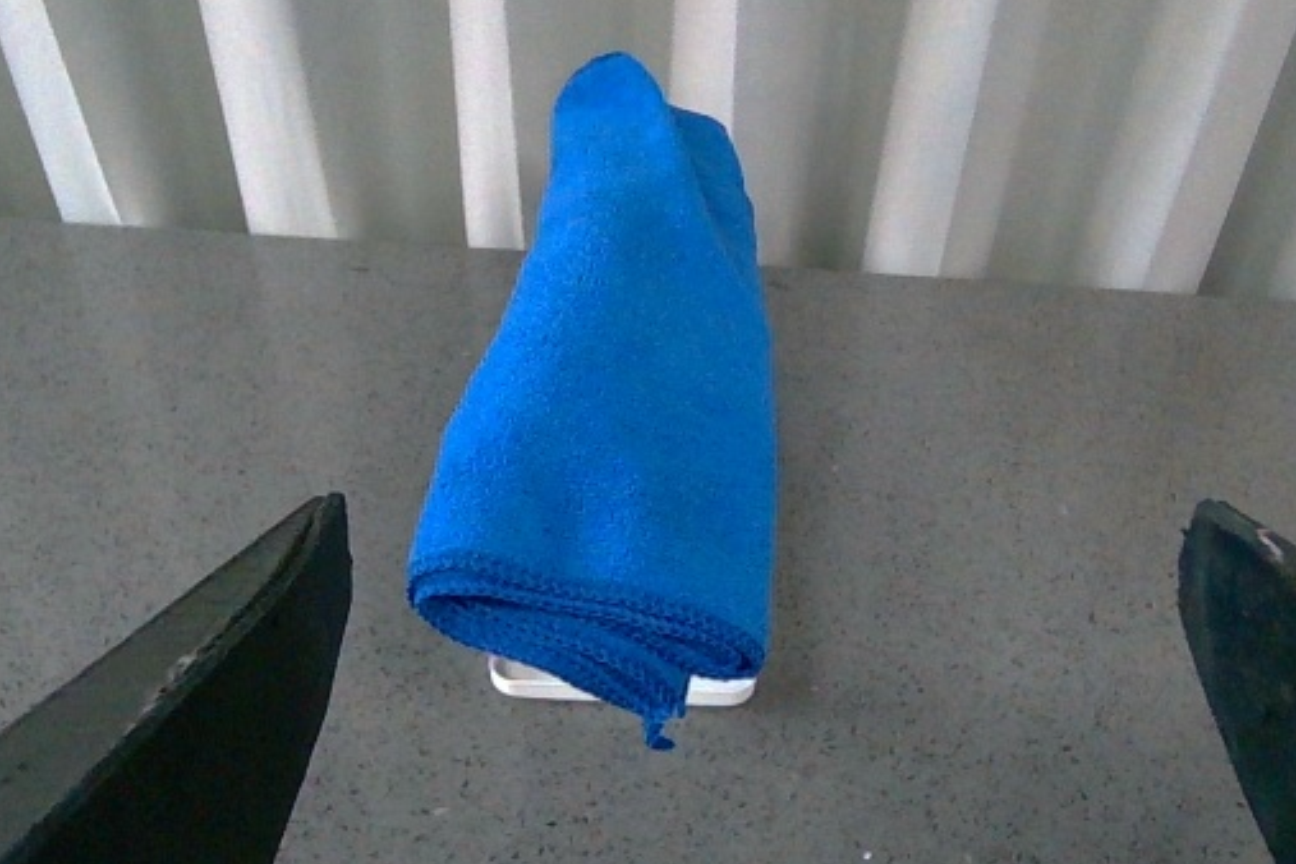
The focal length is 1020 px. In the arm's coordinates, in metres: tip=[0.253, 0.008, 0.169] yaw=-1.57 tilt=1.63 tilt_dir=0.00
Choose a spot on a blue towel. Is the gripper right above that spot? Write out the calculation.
Blue towel: at (594, 538)
Spot straight below the gripper: below the picture
Gap right in the picture ≈ -0.024 m
Gap up in the picture ≈ 0.153 m
Picture right, in the arm's axes = (cos(yaw), sin(yaw)) = (cos(-1.57), sin(-1.57)) = (0.001, -1.000)
Picture up, in the arm's axes = (-sin(yaw), cos(yaw)) = (1.000, 0.001)
Move = gap right * picture right + gap up * picture up = -0.024 * (0.001, -1.000) + 0.153 * (1.000, 0.001) = (0.153, 0.024) m
Target = tip + move = (0.253, 0.008) + (0.153, 0.024) = (0.406, 0.032) m
Distance to move = sqrt(0.153^2 + 0.024^2) = 0.155 m
Lined up (within 0.02 m)? 0.155 >= 0.02, so no
